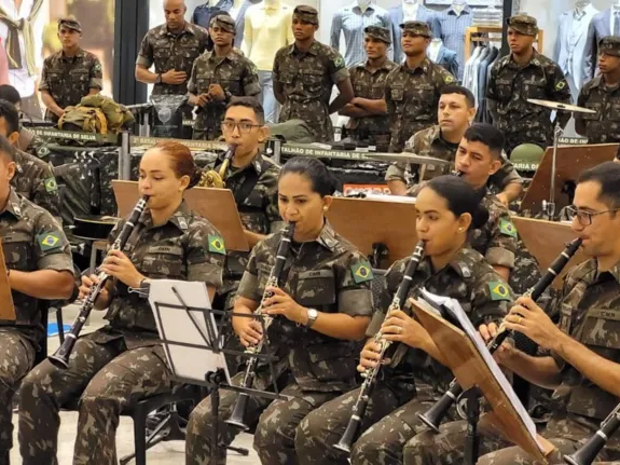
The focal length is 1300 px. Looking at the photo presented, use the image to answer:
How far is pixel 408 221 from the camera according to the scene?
5.30 meters

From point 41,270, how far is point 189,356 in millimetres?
1179

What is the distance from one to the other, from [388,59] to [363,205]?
18.3 feet

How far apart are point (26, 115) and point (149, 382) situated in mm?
7611

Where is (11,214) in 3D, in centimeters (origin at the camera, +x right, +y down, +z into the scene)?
(-118, -7, 512)

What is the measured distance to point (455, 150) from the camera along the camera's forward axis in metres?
6.99

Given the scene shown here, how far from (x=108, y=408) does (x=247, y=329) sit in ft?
1.93

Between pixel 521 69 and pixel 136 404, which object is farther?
pixel 521 69

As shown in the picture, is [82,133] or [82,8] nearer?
[82,133]

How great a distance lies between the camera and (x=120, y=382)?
15.2 feet

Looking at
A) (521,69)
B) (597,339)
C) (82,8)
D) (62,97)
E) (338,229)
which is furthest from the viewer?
(82,8)

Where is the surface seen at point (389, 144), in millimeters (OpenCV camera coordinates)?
(601, -666, 9811)

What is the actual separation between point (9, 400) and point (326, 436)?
128 cm

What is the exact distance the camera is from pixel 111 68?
536 inches

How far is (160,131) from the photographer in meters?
10.9

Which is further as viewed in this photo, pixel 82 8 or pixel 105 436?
pixel 82 8

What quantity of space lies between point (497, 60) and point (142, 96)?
5023 millimetres

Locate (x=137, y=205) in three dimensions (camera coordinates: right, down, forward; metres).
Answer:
(-0.65, -0.10, 4.91)

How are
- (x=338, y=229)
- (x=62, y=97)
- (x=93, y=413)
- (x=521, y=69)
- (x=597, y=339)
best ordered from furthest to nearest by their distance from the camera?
(x=62, y=97), (x=521, y=69), (x=338, y=229), (x=93, y=413), (x=597, y=339)

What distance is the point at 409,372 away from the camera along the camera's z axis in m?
4.47

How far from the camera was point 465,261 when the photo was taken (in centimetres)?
434

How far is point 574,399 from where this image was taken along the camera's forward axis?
3.94 metres

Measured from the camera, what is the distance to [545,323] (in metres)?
3.77
